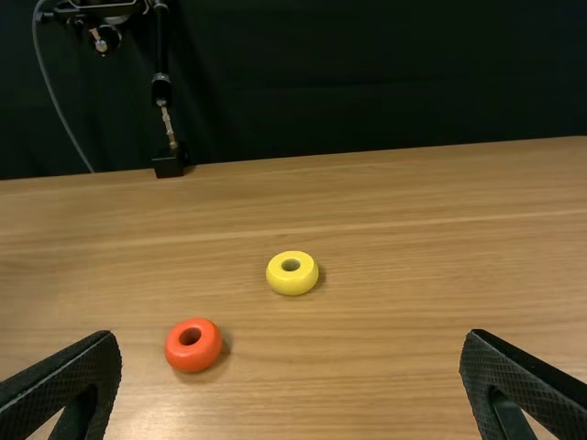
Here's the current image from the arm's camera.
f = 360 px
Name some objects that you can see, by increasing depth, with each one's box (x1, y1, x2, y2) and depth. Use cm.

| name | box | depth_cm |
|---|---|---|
| red ring | [165, 318, 223, 373] | 26.5 |
| yellow ring | [266, 251, 319, 296] | 32.2 |

